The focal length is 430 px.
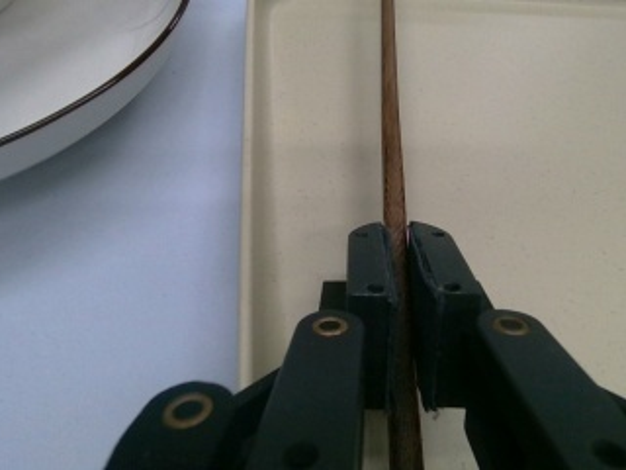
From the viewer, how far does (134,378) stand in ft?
0.33

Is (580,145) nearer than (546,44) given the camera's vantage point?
Yes

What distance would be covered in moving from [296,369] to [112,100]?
0.295ft

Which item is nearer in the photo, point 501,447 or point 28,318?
point 501,447

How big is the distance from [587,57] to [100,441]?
225 millimetres

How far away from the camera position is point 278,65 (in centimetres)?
16.2

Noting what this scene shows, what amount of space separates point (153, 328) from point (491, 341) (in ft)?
0.26

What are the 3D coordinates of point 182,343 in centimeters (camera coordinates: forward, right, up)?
(10.6, -3.1, -2.6)

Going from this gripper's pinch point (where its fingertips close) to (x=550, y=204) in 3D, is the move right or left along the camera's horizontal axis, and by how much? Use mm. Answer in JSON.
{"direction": "right", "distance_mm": 58}

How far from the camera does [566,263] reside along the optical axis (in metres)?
0.12

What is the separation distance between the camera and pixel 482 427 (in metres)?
0.07

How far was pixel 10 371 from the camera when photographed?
102 mm

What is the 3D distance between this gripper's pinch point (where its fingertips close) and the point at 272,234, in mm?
33

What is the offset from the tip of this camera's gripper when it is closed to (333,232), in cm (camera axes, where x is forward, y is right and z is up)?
(1.1, -1.4, 0.8)

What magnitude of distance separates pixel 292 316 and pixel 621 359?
3.44 inches

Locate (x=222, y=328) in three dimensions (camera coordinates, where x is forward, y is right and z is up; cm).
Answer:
(10.9, -2.2, -2.3)

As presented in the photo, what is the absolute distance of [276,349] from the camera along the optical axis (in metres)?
0.10

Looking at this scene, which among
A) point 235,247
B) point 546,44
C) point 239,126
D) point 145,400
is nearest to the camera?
point 145,400

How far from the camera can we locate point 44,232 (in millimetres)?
121

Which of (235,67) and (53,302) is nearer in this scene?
(53,302)

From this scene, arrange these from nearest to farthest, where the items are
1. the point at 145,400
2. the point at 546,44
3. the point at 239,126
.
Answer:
the point at 145,400
the point at 239,126
the point at 546,44

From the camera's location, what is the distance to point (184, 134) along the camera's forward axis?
143 millimetres

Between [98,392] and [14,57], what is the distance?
118mm

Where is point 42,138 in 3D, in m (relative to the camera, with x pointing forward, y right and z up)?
(0.103, -0.062, 0.022)

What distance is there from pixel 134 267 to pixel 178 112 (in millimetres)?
59

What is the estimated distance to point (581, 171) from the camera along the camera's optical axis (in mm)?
141

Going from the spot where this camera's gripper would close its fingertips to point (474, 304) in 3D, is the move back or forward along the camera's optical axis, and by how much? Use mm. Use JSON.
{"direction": "back", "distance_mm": 39}
